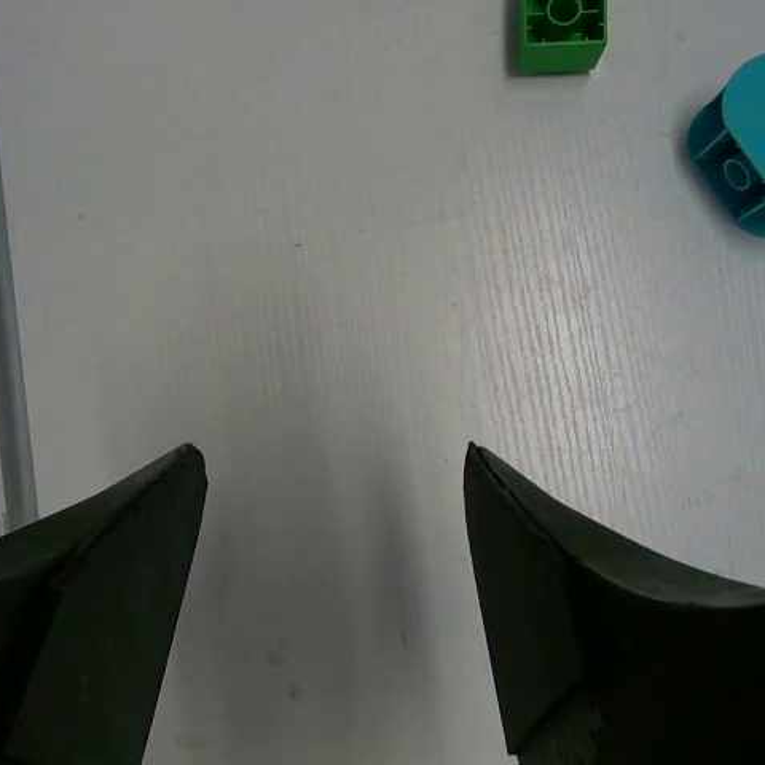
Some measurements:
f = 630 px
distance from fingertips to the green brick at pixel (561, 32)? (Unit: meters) Approx. 0.205 m.
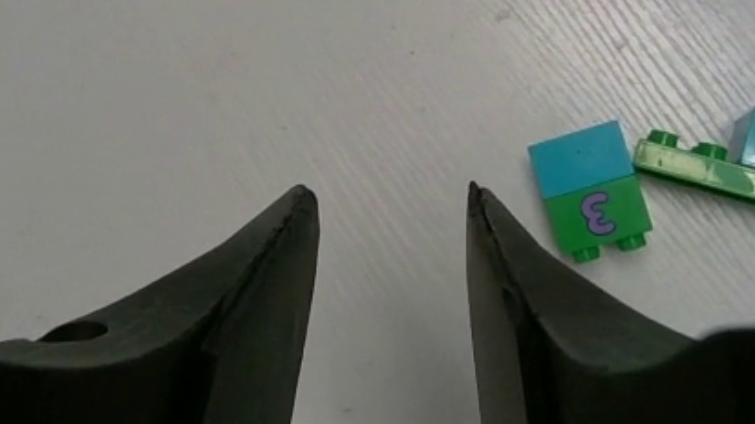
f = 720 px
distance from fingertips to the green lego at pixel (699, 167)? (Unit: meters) Approx. 0.129 m.
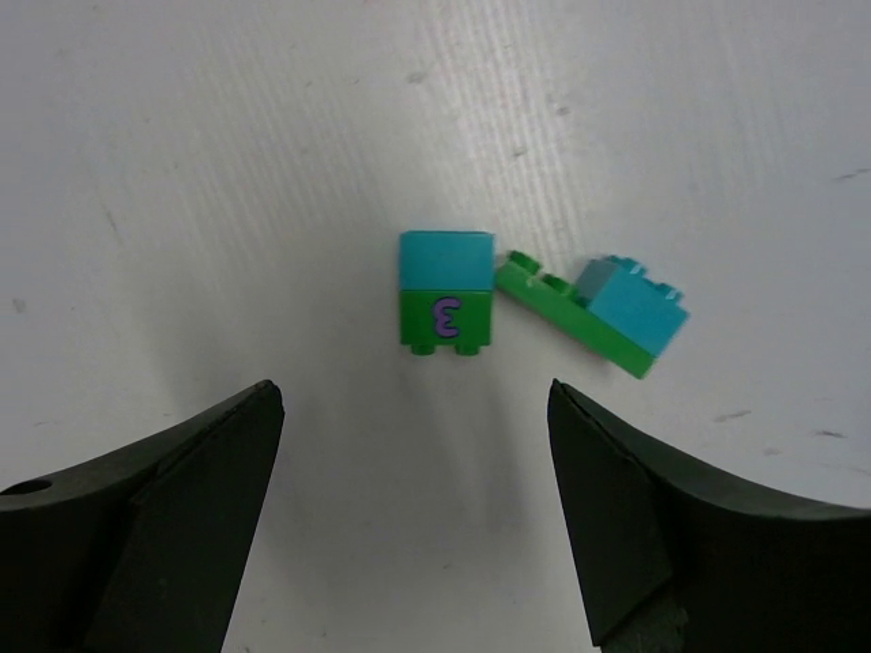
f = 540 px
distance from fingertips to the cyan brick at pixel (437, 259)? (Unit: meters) Approx. 0.051 m.
